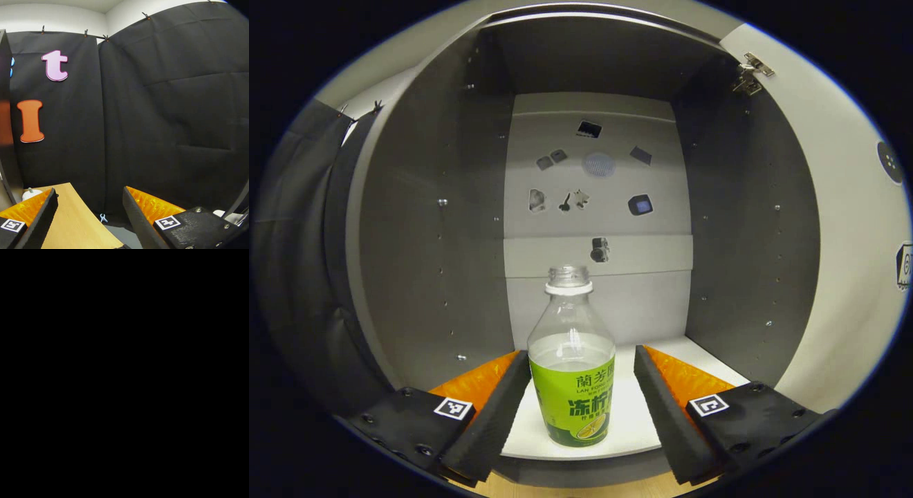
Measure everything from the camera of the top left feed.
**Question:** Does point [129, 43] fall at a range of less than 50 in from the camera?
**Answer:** Yes.

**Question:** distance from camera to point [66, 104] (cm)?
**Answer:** 97.4 cm.

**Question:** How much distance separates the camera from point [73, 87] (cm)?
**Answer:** 100.8 cm.

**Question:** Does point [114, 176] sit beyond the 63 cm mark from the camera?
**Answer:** Yes.

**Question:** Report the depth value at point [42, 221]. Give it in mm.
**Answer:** 72 mm.

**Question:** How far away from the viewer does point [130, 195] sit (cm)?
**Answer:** 12.5 cm.

